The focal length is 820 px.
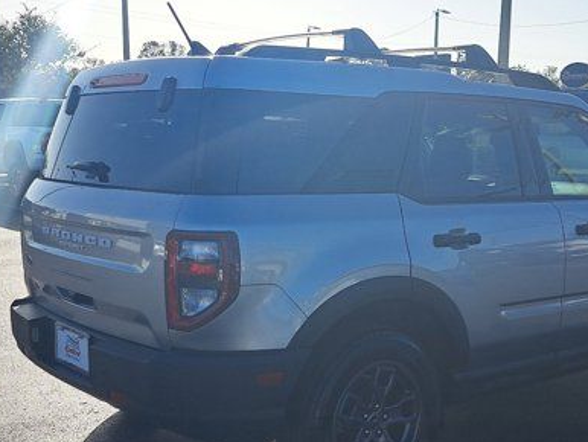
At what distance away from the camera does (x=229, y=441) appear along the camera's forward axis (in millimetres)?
3231

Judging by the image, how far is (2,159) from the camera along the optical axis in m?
16.2

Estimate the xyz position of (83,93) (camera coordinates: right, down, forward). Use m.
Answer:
(-1.03, -0.62, 4.11)

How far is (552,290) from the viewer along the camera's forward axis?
4.20 m

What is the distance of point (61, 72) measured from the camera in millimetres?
66279

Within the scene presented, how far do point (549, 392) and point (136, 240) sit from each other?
10.4 ft

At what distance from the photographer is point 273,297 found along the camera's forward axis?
10.5 ft

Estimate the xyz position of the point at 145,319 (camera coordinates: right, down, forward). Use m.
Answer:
(-0.59, 0.39, 3.27)

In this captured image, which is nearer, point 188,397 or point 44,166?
point 188,397

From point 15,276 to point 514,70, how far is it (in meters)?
6.26

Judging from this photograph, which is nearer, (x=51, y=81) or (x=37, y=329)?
(x=37, y=329)

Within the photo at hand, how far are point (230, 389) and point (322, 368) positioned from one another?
0.46 metres

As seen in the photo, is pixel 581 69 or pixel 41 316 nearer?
pixel 41 316

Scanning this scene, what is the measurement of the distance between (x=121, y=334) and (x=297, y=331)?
2.52 feet

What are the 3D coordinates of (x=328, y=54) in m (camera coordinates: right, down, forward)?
(0.18, -0.86, 4.31)

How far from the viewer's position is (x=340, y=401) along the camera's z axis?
3.48m

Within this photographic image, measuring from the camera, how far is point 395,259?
3534mm

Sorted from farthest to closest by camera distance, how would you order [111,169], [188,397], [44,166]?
[44,166] → [111,169] → [188,397]

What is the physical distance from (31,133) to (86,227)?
1298 cm

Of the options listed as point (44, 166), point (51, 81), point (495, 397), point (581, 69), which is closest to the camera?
point (44, 166)

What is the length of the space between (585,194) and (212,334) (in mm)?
2436

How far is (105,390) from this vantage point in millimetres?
3425

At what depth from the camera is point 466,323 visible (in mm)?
3849
